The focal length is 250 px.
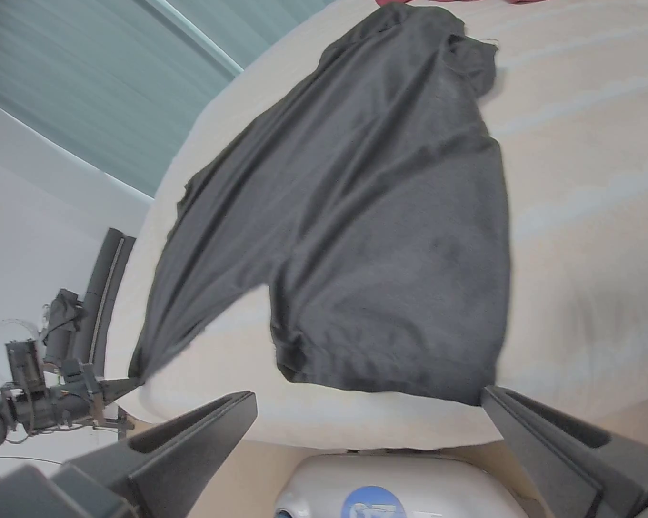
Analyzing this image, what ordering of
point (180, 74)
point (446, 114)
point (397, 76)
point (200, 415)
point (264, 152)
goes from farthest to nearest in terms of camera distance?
point (180, 74) > point (264, 152) > point (397, 76) > point (446, 114) > point (200, 415)

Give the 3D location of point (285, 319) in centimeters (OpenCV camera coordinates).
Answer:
(-2.8, 4.4, 17.7)

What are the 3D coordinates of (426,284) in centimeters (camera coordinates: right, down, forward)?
(5.3, 1.3, 12.1)

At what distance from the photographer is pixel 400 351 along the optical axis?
0.391ft

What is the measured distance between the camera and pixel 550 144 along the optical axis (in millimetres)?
106

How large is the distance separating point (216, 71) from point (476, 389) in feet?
6.32

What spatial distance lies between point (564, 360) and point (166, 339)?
0.40 metres

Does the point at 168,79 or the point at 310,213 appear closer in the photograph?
the point at 310,213

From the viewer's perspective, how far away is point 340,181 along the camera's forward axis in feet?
0.64

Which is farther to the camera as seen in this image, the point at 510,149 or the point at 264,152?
the point at 264,152

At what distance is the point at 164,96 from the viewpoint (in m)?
1.42

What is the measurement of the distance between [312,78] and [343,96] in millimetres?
114

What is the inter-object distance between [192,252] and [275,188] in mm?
171

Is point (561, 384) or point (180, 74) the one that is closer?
point (561, 384)

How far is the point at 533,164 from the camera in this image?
4.32 inches

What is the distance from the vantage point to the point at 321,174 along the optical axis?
0.22 meters

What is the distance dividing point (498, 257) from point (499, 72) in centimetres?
18.0

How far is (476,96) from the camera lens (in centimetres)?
15.3

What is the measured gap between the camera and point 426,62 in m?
0.19

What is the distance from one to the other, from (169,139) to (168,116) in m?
0.22

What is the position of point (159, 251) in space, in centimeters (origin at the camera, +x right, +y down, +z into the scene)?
(-38.6, -2.0, 53.0)

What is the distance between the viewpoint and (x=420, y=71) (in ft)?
0.62

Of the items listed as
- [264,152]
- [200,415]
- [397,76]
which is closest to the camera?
[200,415]
